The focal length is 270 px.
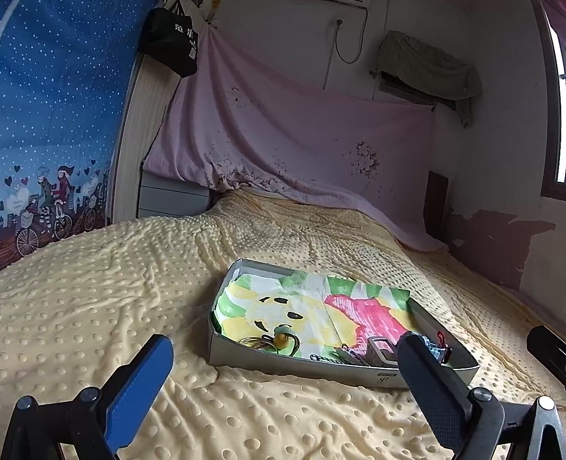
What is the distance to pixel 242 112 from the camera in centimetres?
154.7

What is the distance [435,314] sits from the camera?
491mm

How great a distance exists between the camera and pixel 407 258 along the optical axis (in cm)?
93.4

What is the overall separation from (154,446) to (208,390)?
0.07 metres

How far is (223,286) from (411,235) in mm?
1325

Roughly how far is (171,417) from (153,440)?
2.6 centimetres

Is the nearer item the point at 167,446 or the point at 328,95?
the point at 167,446

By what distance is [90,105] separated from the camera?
0.73m

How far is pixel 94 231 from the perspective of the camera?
1.473 ft

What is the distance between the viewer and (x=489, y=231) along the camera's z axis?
1181 millimetres

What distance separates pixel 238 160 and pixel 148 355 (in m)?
1.42

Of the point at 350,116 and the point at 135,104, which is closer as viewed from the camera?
the point at 135,104

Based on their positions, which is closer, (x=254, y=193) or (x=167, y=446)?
(x=167, y=446)

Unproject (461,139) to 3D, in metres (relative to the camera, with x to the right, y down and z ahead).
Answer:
(1.293, -0.709, 1.588)

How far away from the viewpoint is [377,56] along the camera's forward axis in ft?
4.98

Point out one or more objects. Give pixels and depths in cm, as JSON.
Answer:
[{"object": "tray", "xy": [246, 352], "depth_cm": 22.3}, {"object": "bed", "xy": [71, 306], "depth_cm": 22.8}]

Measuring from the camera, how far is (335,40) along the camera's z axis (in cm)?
156.9

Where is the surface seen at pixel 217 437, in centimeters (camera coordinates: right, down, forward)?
(-4.5, 13.8, 13.9)
